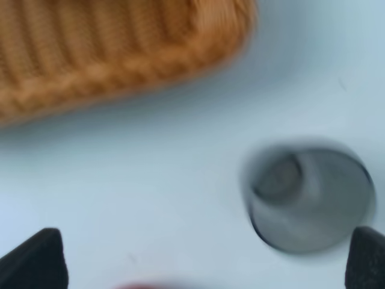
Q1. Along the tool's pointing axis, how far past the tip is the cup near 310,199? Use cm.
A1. 16.3

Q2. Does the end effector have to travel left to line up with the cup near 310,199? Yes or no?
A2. no

